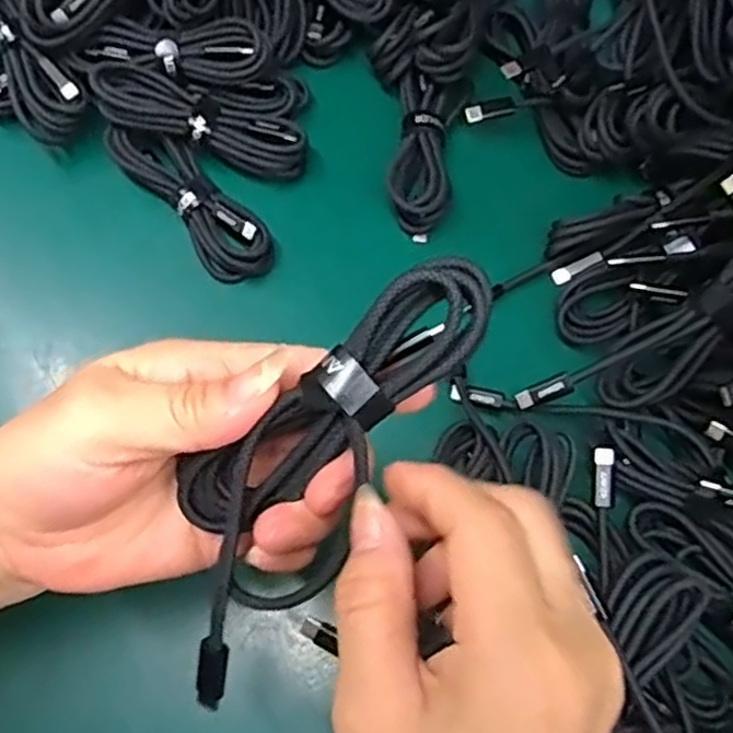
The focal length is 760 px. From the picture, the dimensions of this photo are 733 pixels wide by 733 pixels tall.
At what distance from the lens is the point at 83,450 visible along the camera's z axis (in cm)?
21.1

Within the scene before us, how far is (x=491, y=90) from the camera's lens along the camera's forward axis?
422mm

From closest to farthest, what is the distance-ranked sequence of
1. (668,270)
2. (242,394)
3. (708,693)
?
(242,394), (708,693), (668,270)

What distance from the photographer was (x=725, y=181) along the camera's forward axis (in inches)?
13.35

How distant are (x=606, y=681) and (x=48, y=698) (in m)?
0.259

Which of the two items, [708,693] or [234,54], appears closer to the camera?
[708,693]

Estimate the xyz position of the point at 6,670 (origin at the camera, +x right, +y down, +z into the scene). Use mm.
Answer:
(-159, 134, 335)

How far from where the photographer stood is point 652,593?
0.298 m

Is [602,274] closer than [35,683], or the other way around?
[35,683]

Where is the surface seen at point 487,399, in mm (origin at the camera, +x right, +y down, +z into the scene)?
(58, 16, 364)

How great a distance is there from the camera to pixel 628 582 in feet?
0.992

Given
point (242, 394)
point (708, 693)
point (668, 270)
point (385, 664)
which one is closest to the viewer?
point (385, 664)

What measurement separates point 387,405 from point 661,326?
6.66 inches

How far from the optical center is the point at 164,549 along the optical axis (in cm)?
24.5

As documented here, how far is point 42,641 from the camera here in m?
0.344

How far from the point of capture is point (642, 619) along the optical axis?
0.296 metres

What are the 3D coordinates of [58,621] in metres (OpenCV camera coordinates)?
(-0.142, 0.117, 0.350)

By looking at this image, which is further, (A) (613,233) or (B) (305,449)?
(A) (613,233)

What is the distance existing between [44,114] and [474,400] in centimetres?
26.8

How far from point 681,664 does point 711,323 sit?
14.6 centimetres

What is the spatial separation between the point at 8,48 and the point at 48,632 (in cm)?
29.8

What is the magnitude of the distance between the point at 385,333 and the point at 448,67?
23.3cm

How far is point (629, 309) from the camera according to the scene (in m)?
0.378
